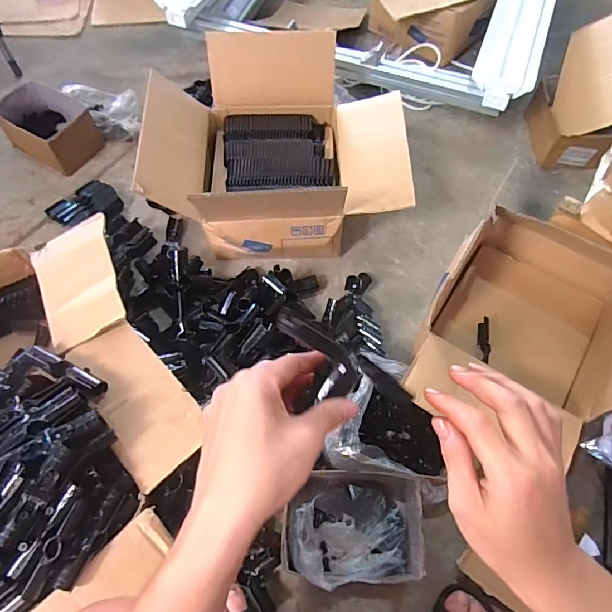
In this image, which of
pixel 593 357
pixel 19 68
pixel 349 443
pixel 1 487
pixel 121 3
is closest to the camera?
pixel 1 487

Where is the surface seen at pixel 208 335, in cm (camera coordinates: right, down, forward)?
(-17.5, 5.4, 79.6)

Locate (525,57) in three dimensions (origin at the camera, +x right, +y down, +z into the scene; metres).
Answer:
(0.464, -0.520, 0.968)

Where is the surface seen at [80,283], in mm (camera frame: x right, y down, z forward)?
(-377, -35, 750)

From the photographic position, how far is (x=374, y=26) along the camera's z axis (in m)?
1.30

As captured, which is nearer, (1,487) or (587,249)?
(1,487)

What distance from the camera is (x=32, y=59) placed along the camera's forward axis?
1.24 meters

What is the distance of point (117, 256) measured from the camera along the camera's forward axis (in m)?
0.94

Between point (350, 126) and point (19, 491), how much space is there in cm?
86.4

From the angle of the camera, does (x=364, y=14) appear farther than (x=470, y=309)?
Yes

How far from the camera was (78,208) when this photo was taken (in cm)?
100.8

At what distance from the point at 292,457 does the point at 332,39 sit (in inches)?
35.14

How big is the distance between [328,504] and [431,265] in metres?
0.53

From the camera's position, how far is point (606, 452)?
0.71 metres

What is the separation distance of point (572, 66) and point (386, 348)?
31.63 inches

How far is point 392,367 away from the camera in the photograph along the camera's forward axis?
0.75 m

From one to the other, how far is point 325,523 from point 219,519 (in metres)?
0.52

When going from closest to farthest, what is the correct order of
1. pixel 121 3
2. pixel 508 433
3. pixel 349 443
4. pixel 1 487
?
1. pixel 508 433
2. pixel 1 487
3. pixel 349 443
4. pixel 121 3

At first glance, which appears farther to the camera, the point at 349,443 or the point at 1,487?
the point at 349,443

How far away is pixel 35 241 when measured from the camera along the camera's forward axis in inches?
39.37

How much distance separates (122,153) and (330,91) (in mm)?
524

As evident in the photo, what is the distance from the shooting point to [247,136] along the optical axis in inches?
40.16

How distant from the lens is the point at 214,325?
810 millimetres
